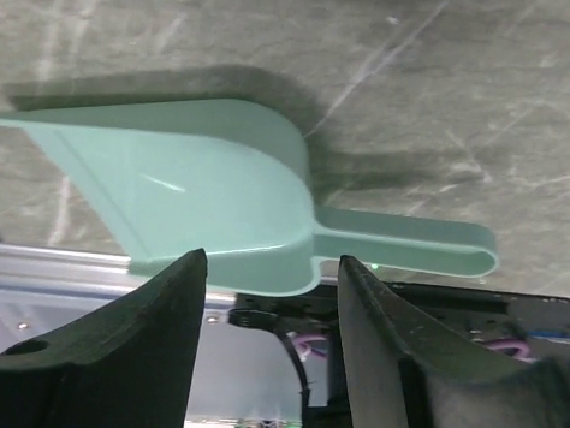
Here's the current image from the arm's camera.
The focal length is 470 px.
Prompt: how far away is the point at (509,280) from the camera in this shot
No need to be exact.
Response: 32 centimetres.

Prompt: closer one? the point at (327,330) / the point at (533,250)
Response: The point at (533,250).

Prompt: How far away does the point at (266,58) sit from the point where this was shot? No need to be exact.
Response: 17 centimetres.

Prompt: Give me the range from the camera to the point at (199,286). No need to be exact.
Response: 14 centimetres.

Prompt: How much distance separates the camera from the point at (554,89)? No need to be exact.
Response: 18 centimetres.

